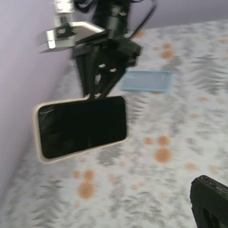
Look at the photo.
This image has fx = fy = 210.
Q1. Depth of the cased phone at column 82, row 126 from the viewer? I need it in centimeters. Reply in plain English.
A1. Along the camera's viewing axis, the cased phone at column 82, row 126 is 28.2 centimeters out.

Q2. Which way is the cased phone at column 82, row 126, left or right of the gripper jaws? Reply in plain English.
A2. Measured against the claw, the cased phone at column 82, row 126 lies left.

